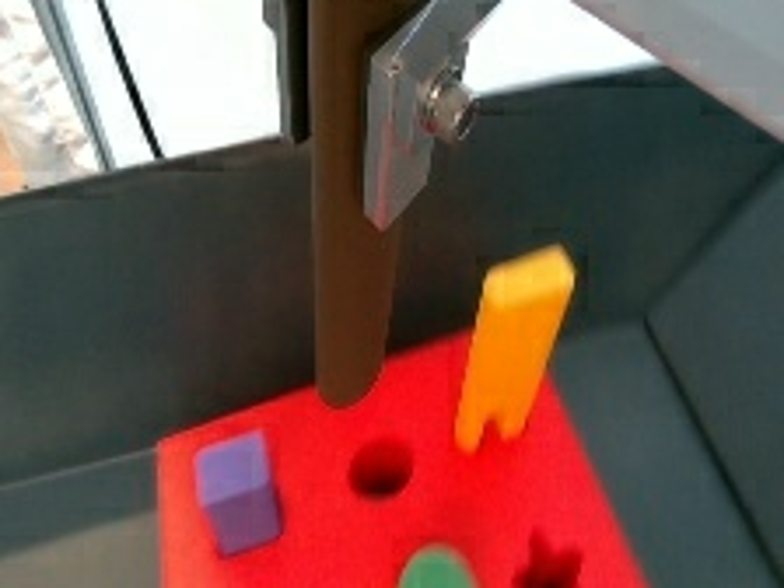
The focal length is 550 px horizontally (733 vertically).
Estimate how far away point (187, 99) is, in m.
0.356
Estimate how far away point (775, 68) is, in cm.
5.8
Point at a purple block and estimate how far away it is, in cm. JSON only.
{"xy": [236, 488], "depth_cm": 24.7}
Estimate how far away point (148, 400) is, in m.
0.349
